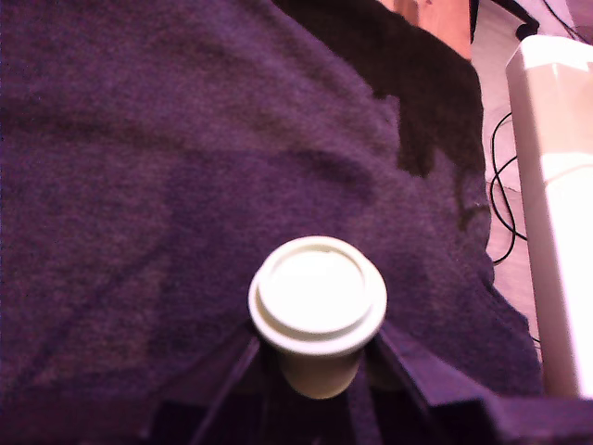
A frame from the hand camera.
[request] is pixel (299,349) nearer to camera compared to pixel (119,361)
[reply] yes
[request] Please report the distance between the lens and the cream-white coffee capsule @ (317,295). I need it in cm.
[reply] 9.3
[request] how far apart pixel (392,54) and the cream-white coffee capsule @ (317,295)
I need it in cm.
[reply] 19.5
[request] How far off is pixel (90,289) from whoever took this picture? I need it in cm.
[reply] 14.6
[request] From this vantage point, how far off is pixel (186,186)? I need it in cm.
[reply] 17.6
